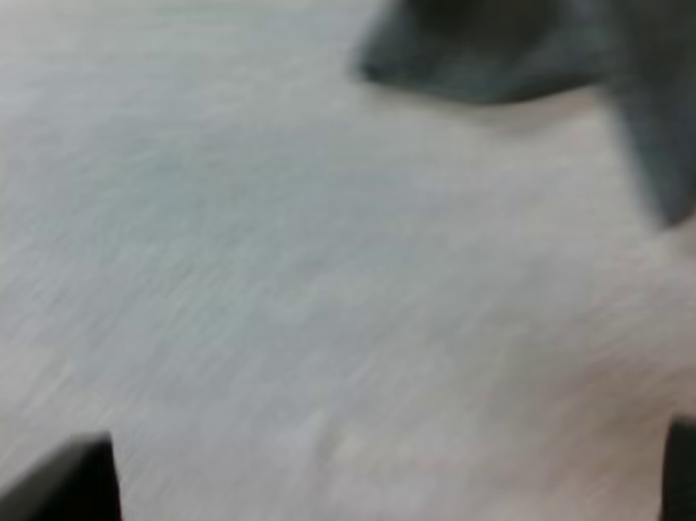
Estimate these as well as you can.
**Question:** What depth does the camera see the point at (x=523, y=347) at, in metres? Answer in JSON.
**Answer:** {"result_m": 0.36}

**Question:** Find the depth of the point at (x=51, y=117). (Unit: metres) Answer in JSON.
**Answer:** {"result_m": 0.48}

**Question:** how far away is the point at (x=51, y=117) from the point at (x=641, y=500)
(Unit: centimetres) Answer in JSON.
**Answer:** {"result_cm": 37}

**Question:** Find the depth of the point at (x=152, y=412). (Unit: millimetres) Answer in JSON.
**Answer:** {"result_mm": 404}

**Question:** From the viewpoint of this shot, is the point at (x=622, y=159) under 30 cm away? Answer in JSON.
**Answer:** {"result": false}

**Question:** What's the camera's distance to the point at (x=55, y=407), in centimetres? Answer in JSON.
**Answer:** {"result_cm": 42}

